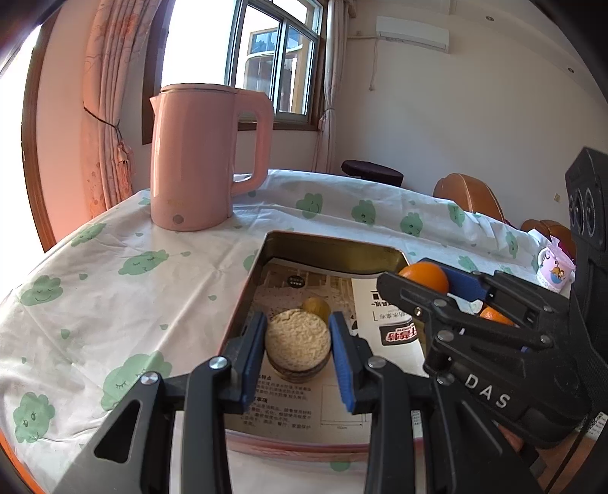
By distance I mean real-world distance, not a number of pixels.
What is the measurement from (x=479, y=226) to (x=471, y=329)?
0.44 meters

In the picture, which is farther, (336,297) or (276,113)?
(276,113)

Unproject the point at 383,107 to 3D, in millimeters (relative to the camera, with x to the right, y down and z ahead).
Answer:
(910, -1604, 1931)

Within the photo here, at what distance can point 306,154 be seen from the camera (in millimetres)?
2085

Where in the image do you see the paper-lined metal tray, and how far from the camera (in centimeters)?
[334,243], 24.5 centimeters

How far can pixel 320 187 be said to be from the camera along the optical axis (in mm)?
401

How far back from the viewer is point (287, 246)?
0.826ft

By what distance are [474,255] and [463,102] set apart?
239.4 centimetres

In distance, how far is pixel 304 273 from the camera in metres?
0.26

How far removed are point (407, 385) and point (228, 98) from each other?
0.34 metres

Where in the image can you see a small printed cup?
(553, 270)

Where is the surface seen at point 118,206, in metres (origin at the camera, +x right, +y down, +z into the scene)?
(-0.322, -0.096, 0.319)

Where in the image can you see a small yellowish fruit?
[316,307]

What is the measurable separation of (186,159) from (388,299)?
0.963 feet

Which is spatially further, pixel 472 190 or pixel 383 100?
pixel 383 100

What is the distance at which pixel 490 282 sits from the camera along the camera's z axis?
0.365 ft

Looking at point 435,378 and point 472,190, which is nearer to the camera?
point 435,378

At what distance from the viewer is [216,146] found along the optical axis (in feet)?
0.92

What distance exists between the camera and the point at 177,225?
30.3cm

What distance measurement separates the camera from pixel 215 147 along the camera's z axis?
0.918 feet
